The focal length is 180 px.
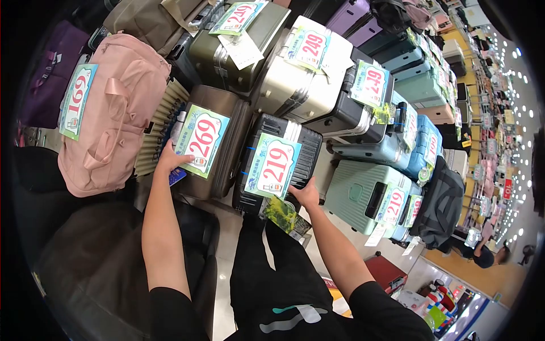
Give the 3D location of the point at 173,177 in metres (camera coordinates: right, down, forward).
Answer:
(-0.334, 0.019, 0.477)

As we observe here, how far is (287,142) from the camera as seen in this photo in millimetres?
572

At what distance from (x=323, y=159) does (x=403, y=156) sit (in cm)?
61.0

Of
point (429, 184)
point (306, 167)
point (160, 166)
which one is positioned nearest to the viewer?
point (160, 166)

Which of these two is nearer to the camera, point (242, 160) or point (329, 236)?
point (329, 236)

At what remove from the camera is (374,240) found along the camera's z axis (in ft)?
2.506

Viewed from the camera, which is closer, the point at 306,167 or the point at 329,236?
the point at 329,236

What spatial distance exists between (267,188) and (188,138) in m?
0.314

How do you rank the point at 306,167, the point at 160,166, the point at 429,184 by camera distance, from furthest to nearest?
1. the point at 429,184
2. the point at 306,167
3. the point at 160,166

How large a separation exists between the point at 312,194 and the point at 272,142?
215mm

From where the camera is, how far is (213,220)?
3.583 feet

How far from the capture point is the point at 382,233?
772mm

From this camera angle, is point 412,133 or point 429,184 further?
point 429,184

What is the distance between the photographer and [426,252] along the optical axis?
1702 mm

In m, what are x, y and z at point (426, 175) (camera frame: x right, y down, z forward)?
(0.840, 0.020, 0.735)

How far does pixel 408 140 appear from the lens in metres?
0.653

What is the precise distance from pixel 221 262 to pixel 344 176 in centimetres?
110.9

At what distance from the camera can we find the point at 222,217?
3.738 feet

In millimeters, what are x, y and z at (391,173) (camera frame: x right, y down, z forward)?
(561, 11, 744)

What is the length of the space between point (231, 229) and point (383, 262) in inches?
56.53

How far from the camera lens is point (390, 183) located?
740 millimetres

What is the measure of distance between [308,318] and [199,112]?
2.018ft

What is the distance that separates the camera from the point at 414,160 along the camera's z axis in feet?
2.475
